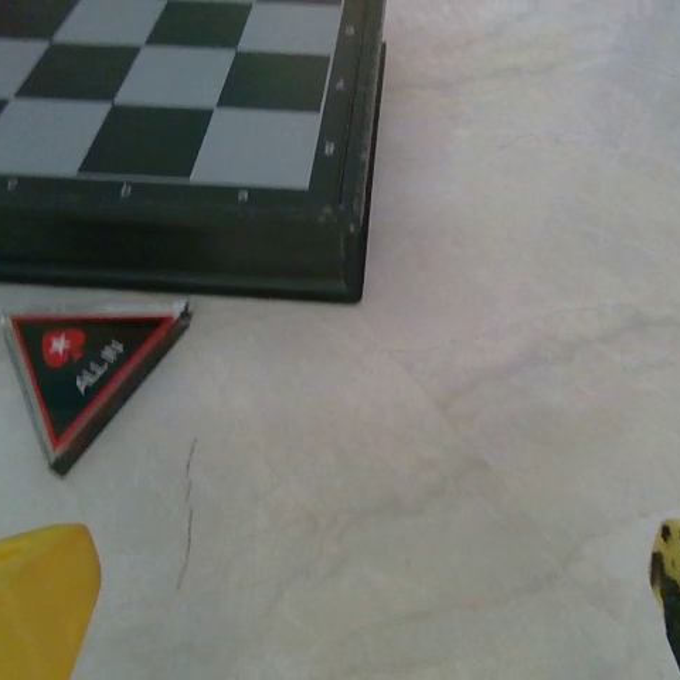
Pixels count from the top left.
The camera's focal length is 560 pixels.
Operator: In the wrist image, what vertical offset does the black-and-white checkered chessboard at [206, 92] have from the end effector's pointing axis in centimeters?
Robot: 6.4 cm up.
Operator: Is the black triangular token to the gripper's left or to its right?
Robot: Left.
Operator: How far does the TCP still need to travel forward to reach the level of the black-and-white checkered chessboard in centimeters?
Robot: 16.7 cm.
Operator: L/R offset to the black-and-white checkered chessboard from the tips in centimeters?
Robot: 6.4 cm to the left.
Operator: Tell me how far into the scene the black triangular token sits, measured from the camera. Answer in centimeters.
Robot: 18.7 cm.
